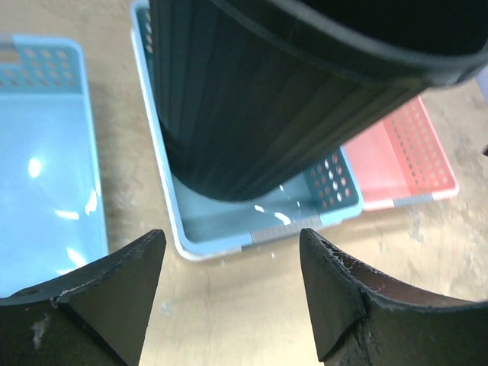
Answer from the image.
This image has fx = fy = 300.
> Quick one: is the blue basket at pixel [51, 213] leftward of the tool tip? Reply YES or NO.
YES.
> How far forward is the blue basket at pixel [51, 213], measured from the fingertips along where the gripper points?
123 millimeters.
